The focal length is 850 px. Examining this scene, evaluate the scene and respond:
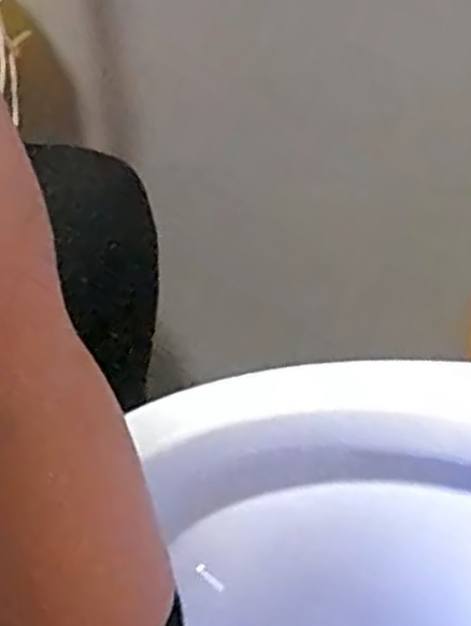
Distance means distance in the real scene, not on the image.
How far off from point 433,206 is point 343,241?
0.373ft

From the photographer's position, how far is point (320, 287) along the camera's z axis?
987 mm

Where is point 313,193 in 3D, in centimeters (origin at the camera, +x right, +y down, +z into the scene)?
(8.6, -13.2, 92.9)

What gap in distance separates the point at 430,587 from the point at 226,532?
155 mm

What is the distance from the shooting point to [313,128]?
2.927 feet

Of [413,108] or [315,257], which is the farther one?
[315,257]

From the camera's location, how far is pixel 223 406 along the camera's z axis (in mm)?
644

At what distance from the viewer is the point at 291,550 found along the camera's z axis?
0.667 m

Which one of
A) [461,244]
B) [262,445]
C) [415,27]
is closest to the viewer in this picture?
[262,445]

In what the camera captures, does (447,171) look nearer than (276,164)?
Yes

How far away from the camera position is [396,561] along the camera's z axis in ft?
2.181

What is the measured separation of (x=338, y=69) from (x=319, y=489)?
43.3 cm

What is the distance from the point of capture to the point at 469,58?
76.0 cm

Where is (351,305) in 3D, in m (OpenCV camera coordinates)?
(0.132, -0.010, 0.981)

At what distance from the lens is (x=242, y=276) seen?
1.007m

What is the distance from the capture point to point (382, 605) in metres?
0.656

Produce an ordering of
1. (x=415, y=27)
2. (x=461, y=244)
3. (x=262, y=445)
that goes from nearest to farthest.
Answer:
1. (x=262, y=445)
2. (x=415, y=27)
3. (x=461, y=244)

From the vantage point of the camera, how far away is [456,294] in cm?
91.7

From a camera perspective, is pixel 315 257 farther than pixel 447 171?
Yes

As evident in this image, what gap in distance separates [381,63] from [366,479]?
1.365 ft

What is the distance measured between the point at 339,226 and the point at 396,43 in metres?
0.212

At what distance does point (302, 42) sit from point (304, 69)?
0.091ft

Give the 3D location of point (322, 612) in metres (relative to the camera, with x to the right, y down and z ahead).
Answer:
(0.063, 0.216, 0.653)
